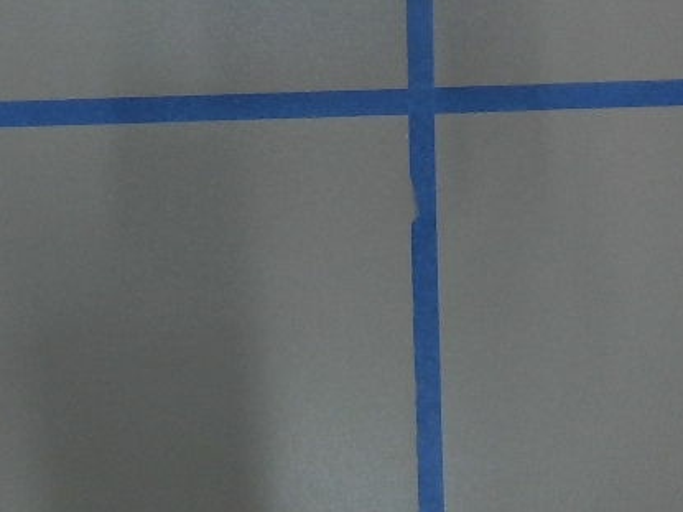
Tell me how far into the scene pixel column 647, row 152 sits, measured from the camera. 297 millimetres
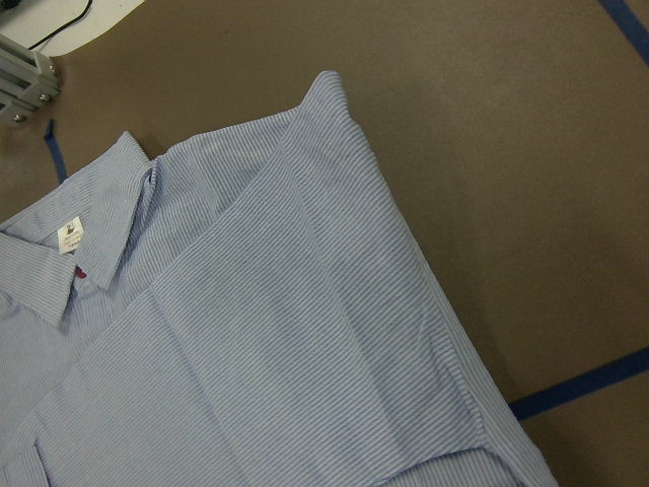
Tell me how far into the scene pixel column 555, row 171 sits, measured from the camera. 261 millimetres
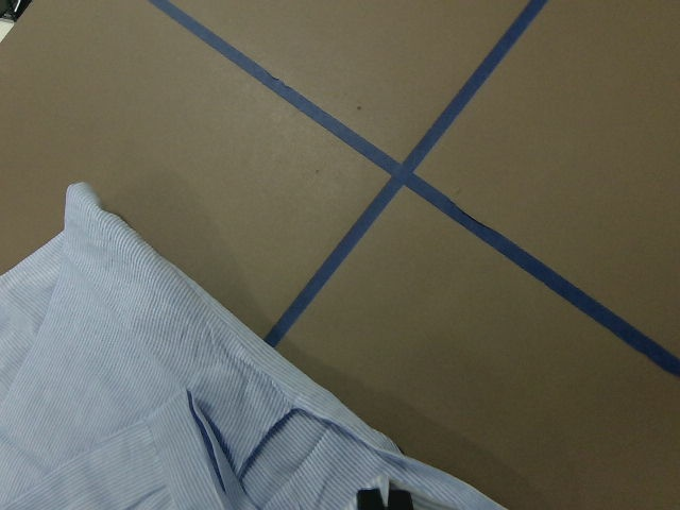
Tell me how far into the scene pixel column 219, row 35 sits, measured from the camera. 401 millimetres
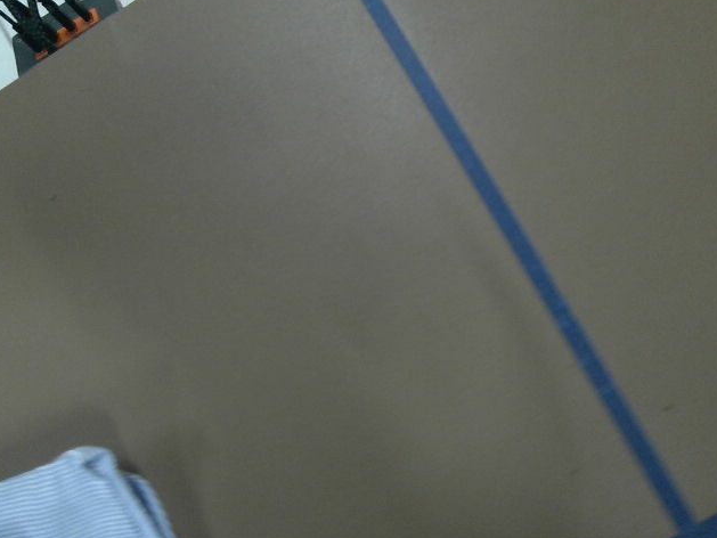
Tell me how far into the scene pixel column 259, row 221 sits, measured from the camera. 293 millimetres
